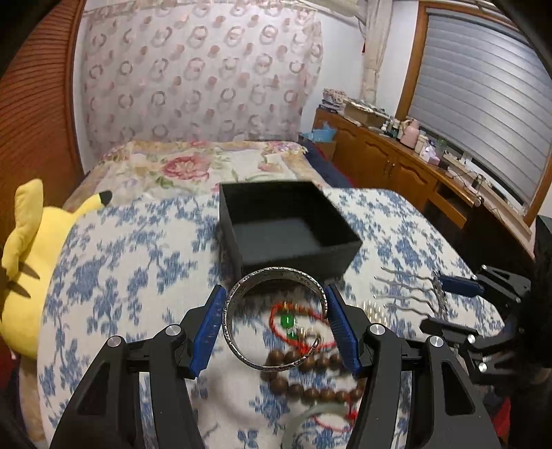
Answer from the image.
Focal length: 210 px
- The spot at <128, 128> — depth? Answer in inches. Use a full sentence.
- The spot at <128, 128> is at a depth of 55.9 inches.
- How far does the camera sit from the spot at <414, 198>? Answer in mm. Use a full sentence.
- From the viewpoint of this photo, the spot at <414, 198> is 1195 millimetres away.
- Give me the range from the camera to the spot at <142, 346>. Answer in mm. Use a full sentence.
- From the viewpoint of this photo, the spot at <142, 346> is 66 millimetres away.
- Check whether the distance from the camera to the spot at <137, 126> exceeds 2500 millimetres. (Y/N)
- N
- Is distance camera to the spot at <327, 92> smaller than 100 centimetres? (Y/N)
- N
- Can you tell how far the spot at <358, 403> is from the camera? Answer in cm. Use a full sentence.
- The estimated depth of the spot at <358, 403> from the camera is 13.4 centimetres.
